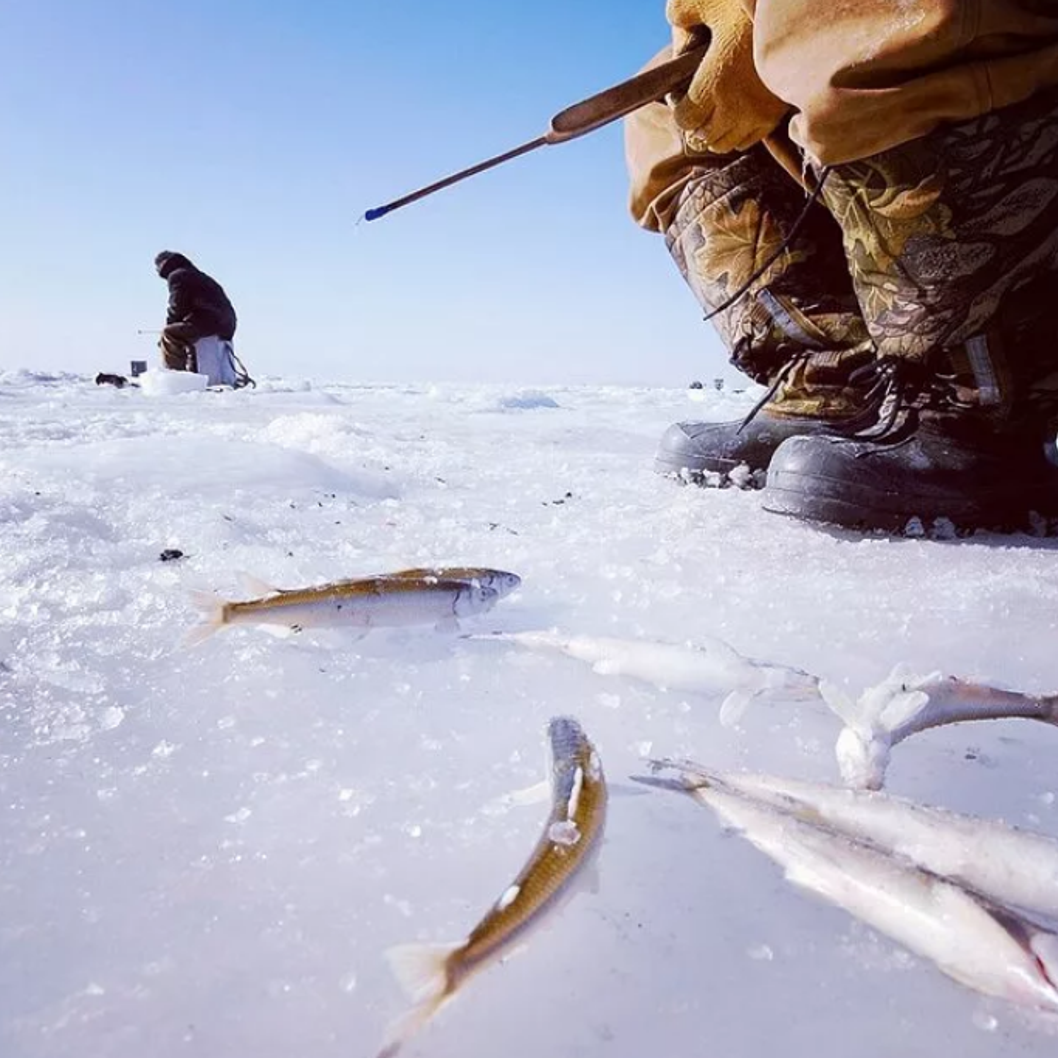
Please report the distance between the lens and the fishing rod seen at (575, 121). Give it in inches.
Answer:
38.0 in.
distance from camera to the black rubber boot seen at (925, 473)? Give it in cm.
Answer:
The camera is 93.6 cm from the black rubber boot seen at (925, 473).
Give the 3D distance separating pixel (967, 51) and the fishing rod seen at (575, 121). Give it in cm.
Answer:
34.5 cm or so.
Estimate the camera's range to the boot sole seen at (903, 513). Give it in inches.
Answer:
The camera is 36.9 in from the boot sole seen at (903, 513).
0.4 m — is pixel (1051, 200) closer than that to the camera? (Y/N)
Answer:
N
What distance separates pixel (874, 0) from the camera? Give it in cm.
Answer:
78.5 cm from the camera.
